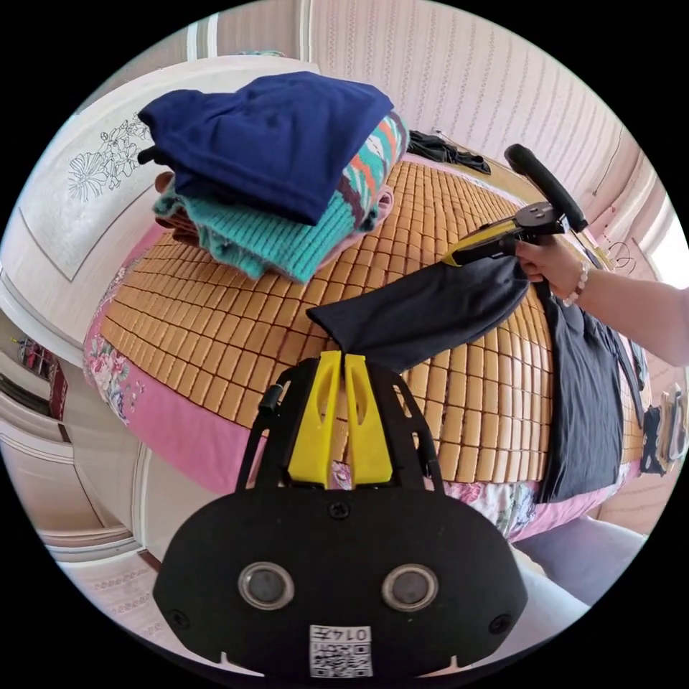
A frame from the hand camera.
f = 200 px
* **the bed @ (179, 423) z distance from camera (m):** 0.18
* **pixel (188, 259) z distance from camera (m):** 0.27
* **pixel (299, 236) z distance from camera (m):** 0.16
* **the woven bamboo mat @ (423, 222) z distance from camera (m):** 0.32
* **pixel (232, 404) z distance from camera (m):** 0.19
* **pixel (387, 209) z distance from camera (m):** 0.29
